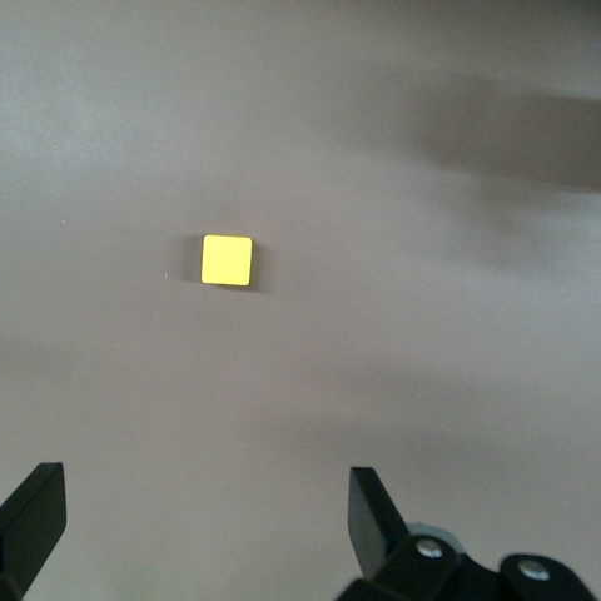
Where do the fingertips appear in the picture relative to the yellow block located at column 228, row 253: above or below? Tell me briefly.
The fingertips appear below the yellow block located at column 228, row 253 in the picture.

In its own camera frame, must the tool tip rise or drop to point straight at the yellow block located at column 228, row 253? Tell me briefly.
Move up in the image.

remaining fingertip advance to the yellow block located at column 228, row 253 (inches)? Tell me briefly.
Approximately 13.8 inches.

